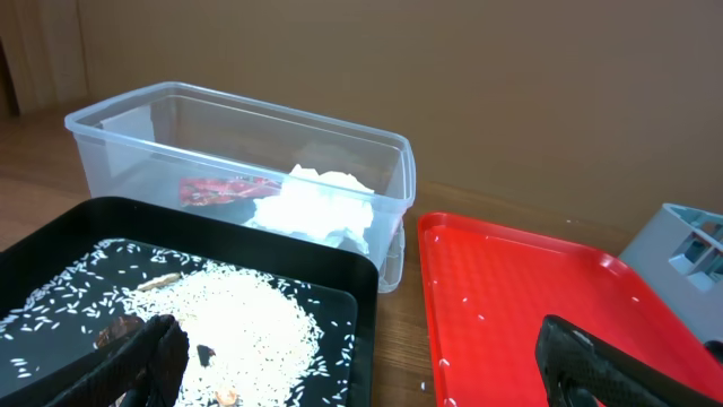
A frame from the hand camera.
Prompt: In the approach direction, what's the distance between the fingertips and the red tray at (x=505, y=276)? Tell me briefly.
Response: Approx. 28.1 centimetres.

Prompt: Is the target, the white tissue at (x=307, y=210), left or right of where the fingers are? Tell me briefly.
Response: Left, I think.

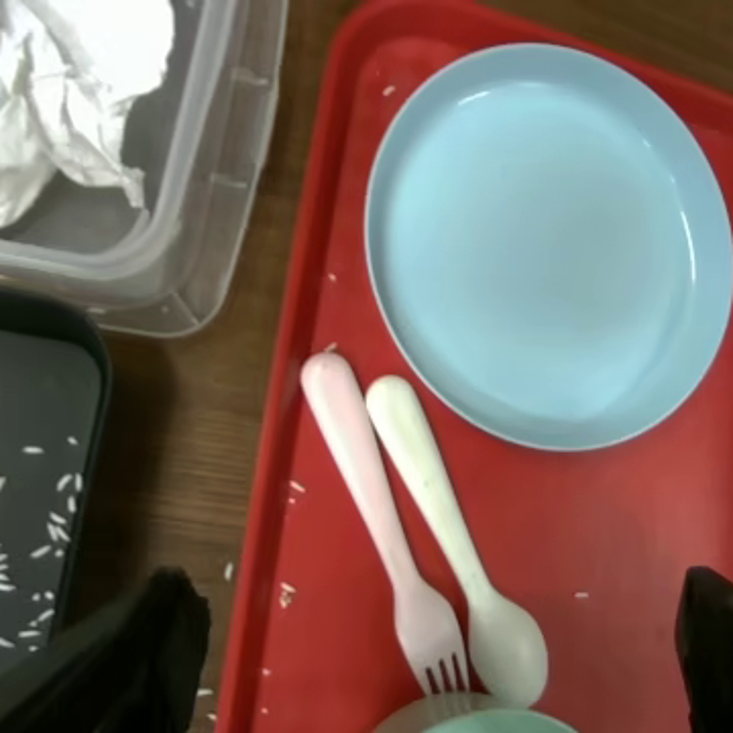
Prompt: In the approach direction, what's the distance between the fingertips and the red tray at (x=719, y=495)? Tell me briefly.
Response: Approx. 20.1 centimetres.

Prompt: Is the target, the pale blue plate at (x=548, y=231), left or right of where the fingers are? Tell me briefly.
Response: Right, I think.

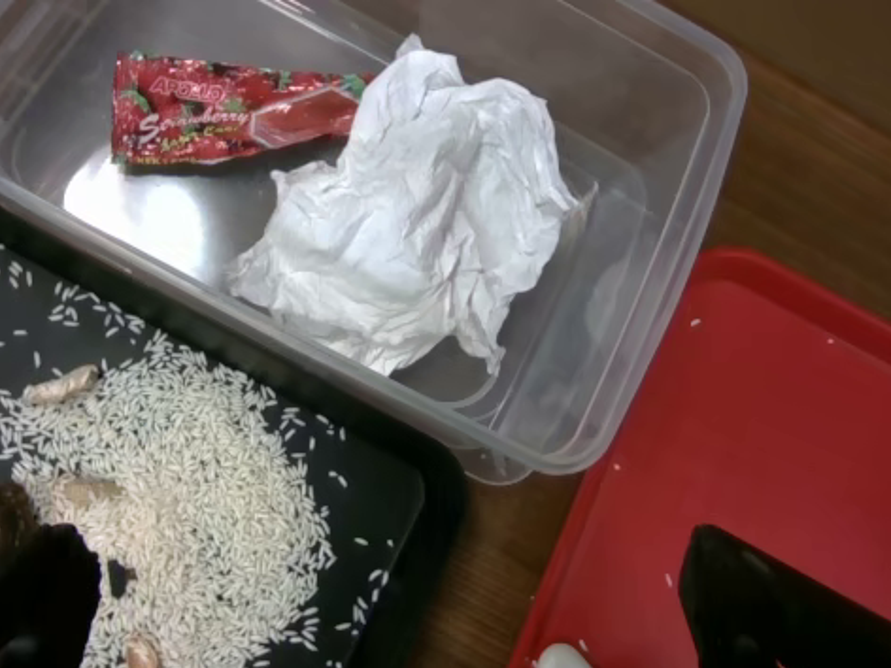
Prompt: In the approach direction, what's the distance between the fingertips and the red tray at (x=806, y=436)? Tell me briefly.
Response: Approx. 19.5 centimetres.

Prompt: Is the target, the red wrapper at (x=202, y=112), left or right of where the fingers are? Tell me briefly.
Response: Left, I think.

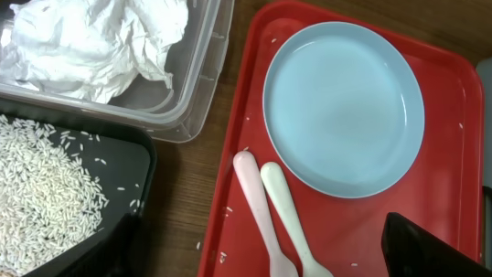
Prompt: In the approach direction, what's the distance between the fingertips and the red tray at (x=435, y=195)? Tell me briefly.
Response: Approx. 19.7 centimetres.

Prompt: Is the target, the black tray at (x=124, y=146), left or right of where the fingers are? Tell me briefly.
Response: Left, I think.

